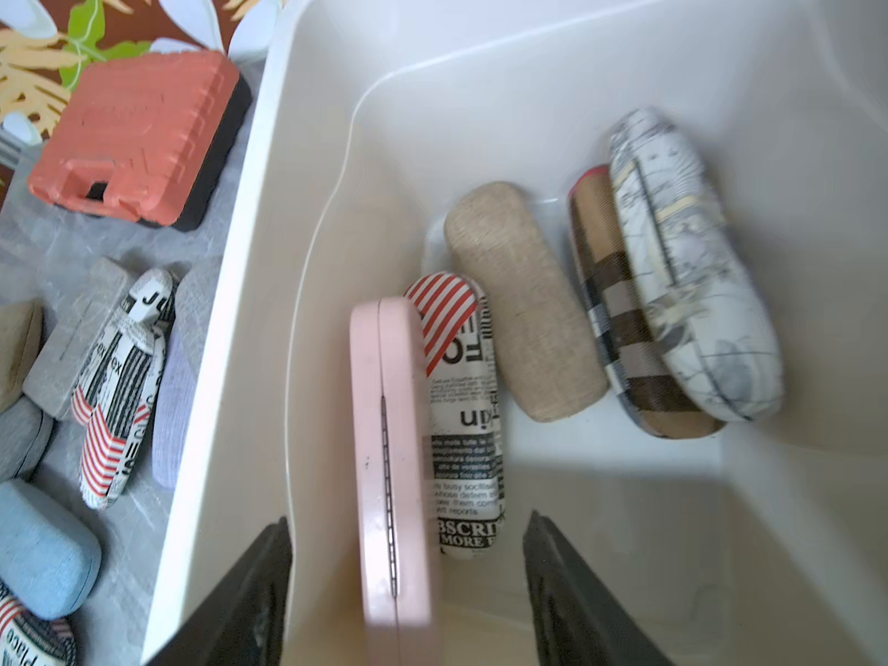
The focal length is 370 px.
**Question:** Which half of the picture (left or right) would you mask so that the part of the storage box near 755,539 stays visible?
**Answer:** left

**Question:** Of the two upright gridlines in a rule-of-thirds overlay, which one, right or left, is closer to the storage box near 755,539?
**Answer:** right

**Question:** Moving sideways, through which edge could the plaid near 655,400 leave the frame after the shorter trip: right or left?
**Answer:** right

